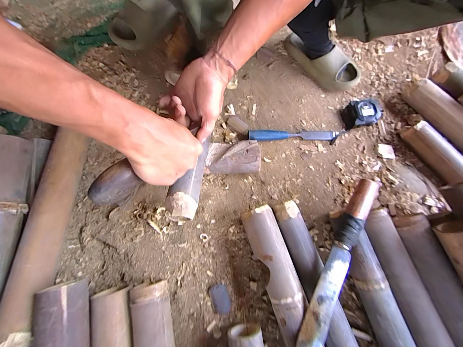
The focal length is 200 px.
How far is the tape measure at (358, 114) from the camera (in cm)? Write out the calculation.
Edges: (340, 117), (381, 109)
Physical span ≈ 10.6 cm
Span in pixels = sqrt((381 - 340)^2 + (117 - 109)^2) = 42 px
Distance = focal length * physical span / span in pixels = 200 * 10.6 / 42 = 50.5 cm
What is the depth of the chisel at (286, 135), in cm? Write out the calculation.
Edges: (248, 135), (338, 135)
Physical span ≈ 22.3 cm
Span in pixels = 338 - 248 = 90 px
Distance = focal length * physical span / span in pixels = 200 * 22.3 / 90 = 49.6 cm
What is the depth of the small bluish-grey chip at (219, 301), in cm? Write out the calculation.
Edges: (216, 283), (226, 314)
Physical span ≈ 6.4 cm
Span in pixels = sqrt((226 - 216)^2 + (314 - 283)^2) = 33 px
Distance = focal length * physical span / span in pixels = 200 * 6.4 / 33 = 38.8 cm
